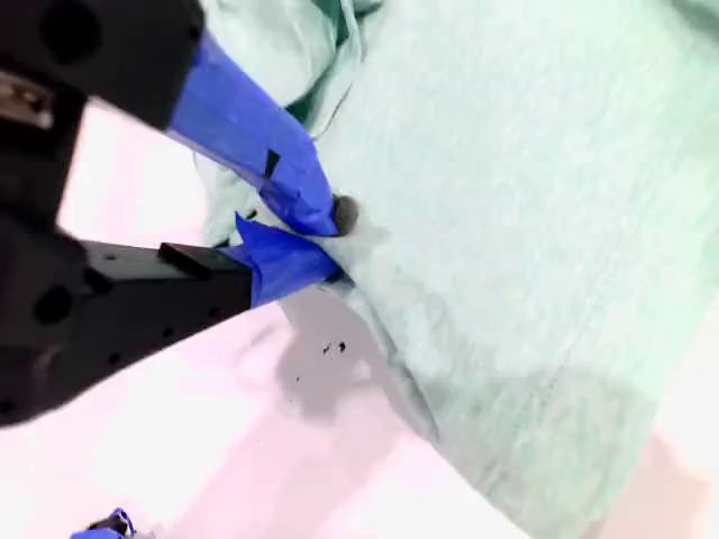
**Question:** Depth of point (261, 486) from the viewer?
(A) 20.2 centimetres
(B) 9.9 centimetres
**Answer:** (A)

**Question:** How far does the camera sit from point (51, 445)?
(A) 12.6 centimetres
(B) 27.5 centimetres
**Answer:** (B)

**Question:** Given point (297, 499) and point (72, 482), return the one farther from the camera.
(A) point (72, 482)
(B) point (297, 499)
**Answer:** (A)

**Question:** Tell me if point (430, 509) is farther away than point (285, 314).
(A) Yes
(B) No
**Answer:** (B)

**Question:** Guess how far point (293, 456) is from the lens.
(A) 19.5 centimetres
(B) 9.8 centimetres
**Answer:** (A)

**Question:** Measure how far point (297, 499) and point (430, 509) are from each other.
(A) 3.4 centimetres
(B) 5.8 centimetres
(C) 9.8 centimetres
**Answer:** (B)

